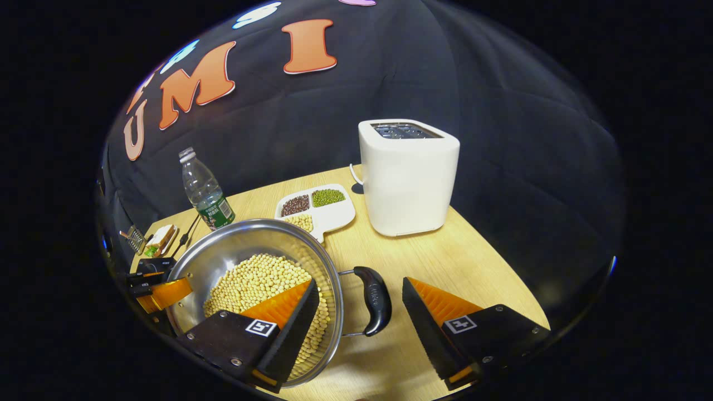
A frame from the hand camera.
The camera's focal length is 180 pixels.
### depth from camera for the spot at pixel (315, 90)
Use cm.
That's 40.1 cm.

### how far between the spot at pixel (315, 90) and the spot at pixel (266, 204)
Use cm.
Roughly 38.1 cm in a straight line.

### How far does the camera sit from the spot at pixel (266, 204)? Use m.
Its depth is about 0.383 m.

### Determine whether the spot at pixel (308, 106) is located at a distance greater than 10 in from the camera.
yes

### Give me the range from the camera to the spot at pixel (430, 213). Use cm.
It's roughly 22.2 cm from the lens.

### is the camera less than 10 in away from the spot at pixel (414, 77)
no

